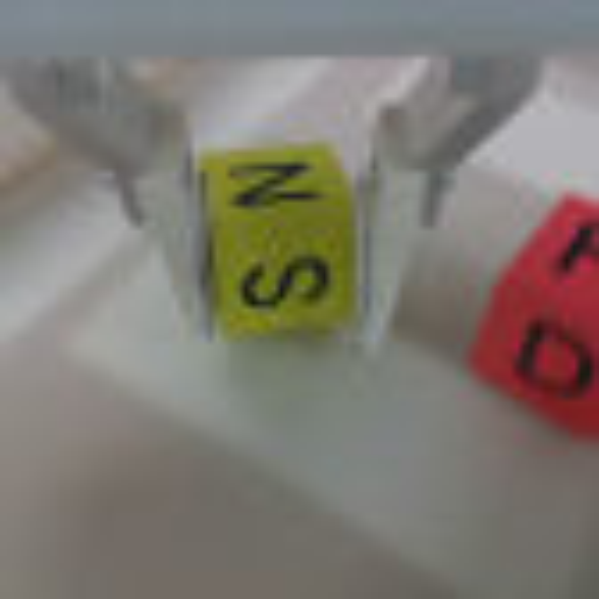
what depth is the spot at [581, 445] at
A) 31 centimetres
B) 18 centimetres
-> B
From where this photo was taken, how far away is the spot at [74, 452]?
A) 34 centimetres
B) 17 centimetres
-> B
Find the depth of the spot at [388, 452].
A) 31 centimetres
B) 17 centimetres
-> B
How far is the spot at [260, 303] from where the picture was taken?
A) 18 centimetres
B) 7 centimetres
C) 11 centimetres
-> A
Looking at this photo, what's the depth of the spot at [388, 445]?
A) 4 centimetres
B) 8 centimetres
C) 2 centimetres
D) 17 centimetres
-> D
